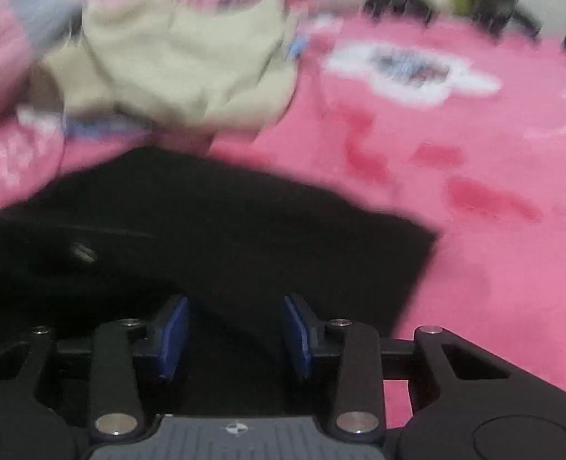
Q1. I'd like the distance from the camera to the spot at (491, 242). Answer in centimeters. No need to be exact.
A1. 22 cm

Q2. Could you estimate how far the spot at (303, 357) is from the camera (centimeters)? No need to be exact.
A2. 9 cm

Q3. whats closer to the camera the spot at (52, 213) or the spot at (172, 56)
A3. The spot at (52, 213)

Q4. distance from camera to the spot at (333, 94) (centimeters)? No need to be exact.
A4. 36 cm

Q5. how far away is the spot at (263, 234) from the camera in this shot
Answer in centimeters. No need to be exact.
A5. 21 cm

Q6. depth from camera for the spot at (534, 268)
Answer in centimeters. No need to be exact.
A6. 20 cm

Q7. Say how far the spot at (52, 213) is from the spot at (534, 268). Answer in centimeters. No need to be exact.
A7. 28 cm

